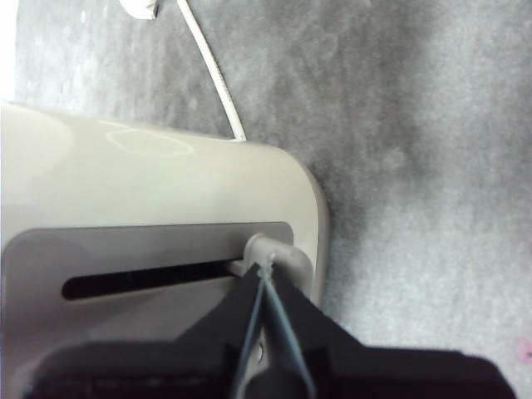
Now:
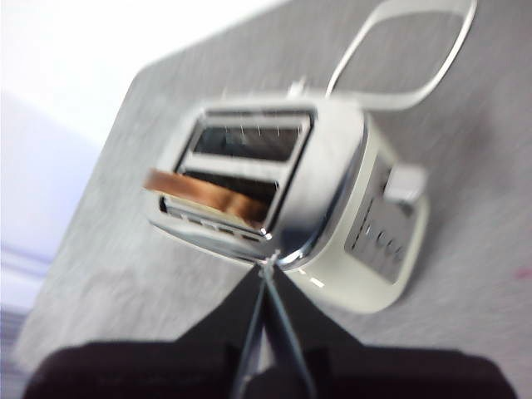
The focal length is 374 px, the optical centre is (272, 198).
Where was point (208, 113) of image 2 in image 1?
out of view
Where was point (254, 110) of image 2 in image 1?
out of view
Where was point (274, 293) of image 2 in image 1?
on the gripper
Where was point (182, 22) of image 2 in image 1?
out of view
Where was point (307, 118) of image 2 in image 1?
out of view
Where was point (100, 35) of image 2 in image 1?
out of view
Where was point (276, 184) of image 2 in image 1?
out of view
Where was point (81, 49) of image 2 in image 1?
out of view
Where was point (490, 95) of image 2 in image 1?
out of view
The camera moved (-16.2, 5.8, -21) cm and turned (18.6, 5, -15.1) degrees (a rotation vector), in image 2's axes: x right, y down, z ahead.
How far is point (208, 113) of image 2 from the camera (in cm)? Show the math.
Match in image 1: out of view, so can't triangulate
Depth by eye ≈ 40.5 cm
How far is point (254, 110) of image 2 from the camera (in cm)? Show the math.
Match in image 1: out of view, so can't triangulate
Depth by eye ≈ 35.7 cm
